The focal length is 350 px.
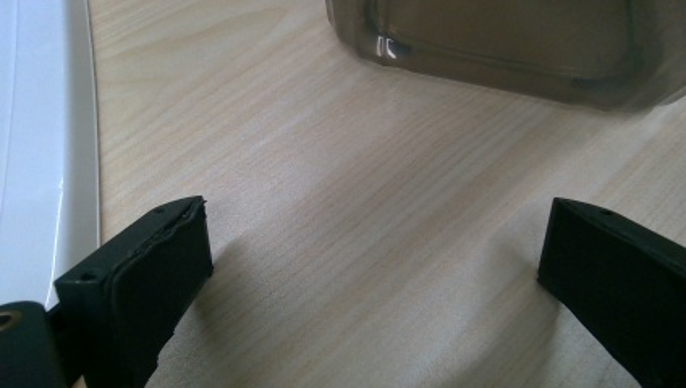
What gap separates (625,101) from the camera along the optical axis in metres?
0.126

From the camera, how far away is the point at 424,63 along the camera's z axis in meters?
0.133

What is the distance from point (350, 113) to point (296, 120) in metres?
0.019

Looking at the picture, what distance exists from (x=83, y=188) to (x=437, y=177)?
111 millimetres

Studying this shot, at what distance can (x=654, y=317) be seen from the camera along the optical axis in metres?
0.062

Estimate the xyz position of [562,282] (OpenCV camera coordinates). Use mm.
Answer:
(51, 20, 81)

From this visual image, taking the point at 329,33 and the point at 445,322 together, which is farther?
the point at 329,33

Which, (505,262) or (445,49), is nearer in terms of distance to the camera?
(505,262)

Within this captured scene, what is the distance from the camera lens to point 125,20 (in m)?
0.144

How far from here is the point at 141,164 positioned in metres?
0.115

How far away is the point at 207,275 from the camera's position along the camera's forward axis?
0.311 feet

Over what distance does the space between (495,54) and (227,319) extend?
133 millimetres

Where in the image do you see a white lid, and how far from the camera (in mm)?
[36,146], 110 mm

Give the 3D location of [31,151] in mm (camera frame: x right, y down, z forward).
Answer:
(-98, -14, 110)

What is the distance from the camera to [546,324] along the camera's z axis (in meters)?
0.094

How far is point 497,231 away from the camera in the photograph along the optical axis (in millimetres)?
105

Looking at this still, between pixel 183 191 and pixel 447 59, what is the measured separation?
106 millimetres
